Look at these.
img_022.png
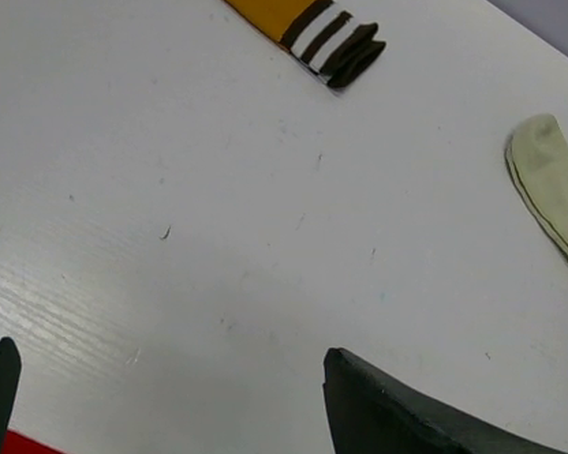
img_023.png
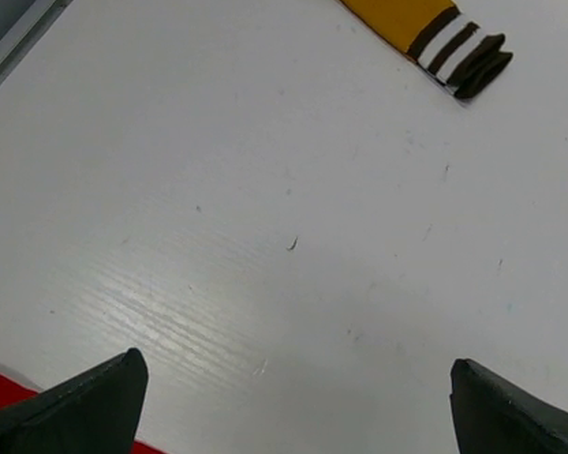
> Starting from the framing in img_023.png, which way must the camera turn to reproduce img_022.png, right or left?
right
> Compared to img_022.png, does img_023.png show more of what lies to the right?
no
